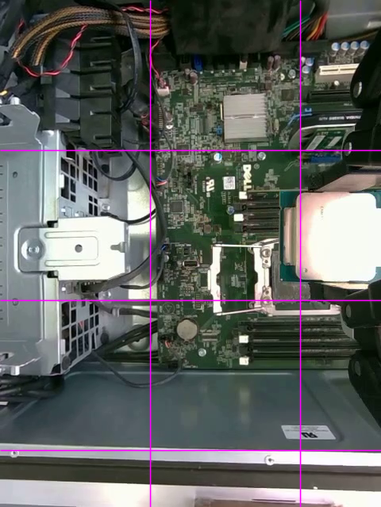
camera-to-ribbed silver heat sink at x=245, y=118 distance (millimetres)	305
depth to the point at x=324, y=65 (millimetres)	308
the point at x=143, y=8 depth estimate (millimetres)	248
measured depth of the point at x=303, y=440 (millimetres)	189
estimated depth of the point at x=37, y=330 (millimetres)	241
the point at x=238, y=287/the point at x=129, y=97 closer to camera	point at x=129, y=97
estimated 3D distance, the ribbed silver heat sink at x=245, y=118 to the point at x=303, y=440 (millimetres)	272
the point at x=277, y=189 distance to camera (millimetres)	307
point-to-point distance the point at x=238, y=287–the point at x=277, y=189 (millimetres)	103
